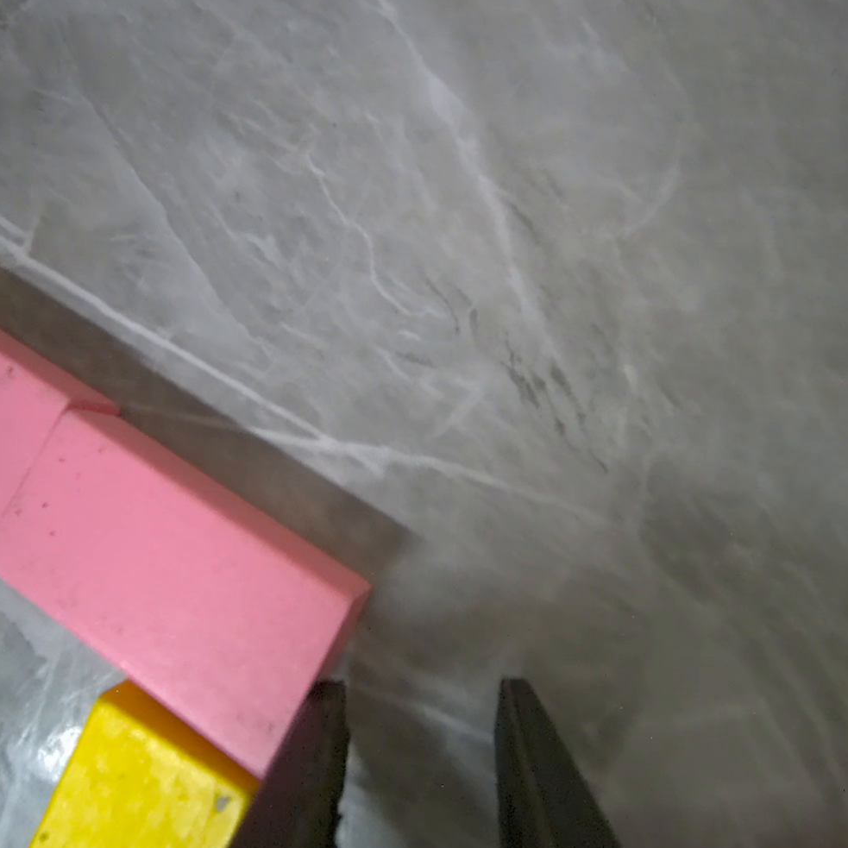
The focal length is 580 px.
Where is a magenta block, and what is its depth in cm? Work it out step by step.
Position in the image: (191, 590)
Edge pixels: (21, 487), (314, 679)
Span in the image = sqrt((314 - 21)**2 + (679 - 487)**2) = 350 px
Real span ~ 5.9 cm
Distance from the camera = focal length * real span / span in the image = 580 * 5.9 / 350 = 9.8 cm
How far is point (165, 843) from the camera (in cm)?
8.9
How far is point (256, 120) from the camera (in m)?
0.123
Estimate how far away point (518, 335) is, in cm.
10.9
